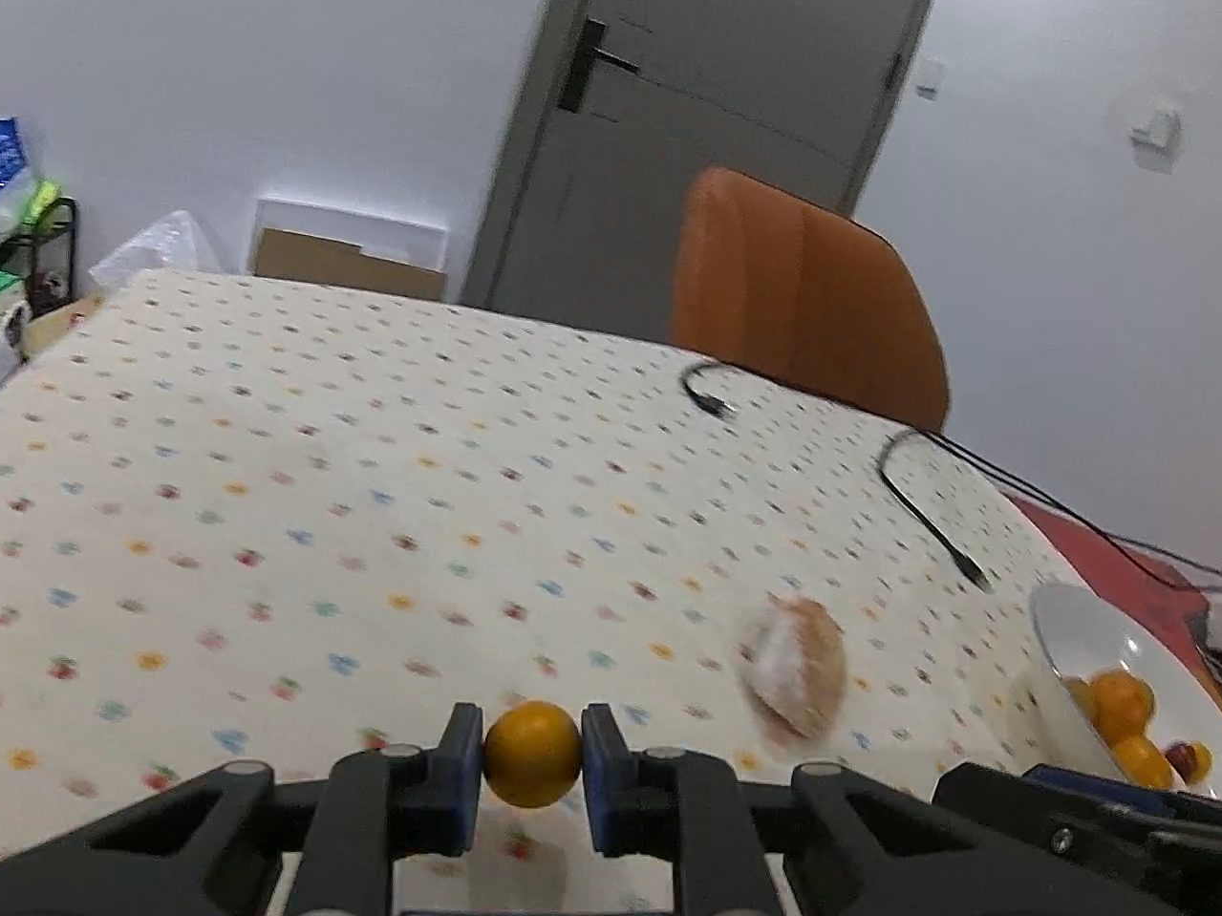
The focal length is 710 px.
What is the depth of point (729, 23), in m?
1.262
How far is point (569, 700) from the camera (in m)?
0.211
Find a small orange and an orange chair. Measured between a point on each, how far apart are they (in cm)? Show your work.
Small orange: pixel (531, 752), depth: about 12.7 cm
Orange chair: pixel (806, 293), depth: about 70.1 cm
Difference across the image: about 43.6 cm
Depth difference = 70.1 - 12.7 = 57.4 cm
Straight-line distance = sqrt(difference across the image^2 + depth difference^2) = sqrt(43.6^2 + 57.4^2) = 72.1 cm
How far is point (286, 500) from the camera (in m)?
0.248
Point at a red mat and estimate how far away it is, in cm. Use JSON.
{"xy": [1101, 564], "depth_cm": 50.5}
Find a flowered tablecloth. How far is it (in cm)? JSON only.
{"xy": [314, 527], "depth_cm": 24.1}
